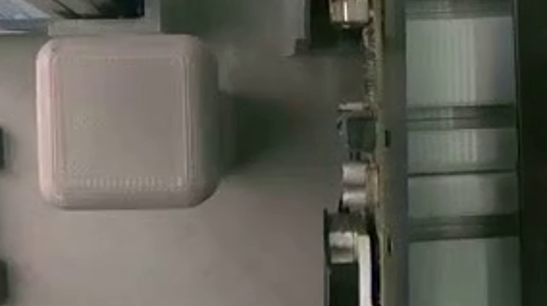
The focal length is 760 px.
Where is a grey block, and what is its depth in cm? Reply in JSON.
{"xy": [130, 122], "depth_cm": 12.4}
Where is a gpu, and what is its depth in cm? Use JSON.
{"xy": [351, 276], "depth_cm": 19.3}
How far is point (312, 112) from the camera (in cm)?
26.5
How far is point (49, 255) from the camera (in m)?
0.262
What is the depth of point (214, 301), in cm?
26.6
